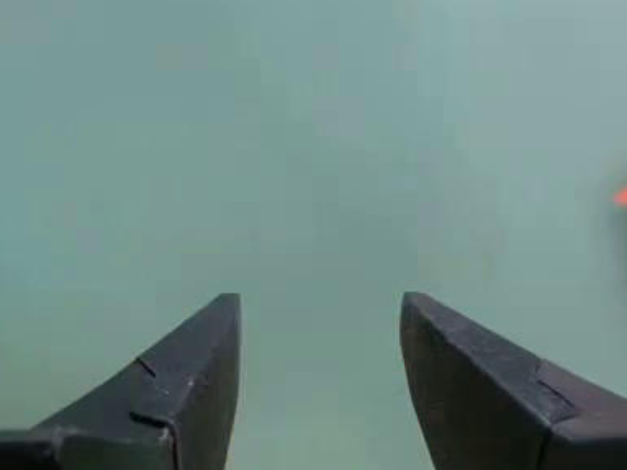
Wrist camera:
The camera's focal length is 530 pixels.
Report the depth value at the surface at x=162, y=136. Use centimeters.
26.6 cm
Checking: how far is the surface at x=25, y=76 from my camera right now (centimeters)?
26.6 cm
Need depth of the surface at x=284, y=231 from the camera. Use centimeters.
26.4 cm
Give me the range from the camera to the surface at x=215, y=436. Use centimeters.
8.1 cm
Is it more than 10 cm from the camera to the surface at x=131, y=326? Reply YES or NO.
YES
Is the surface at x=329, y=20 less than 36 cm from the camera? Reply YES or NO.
YES
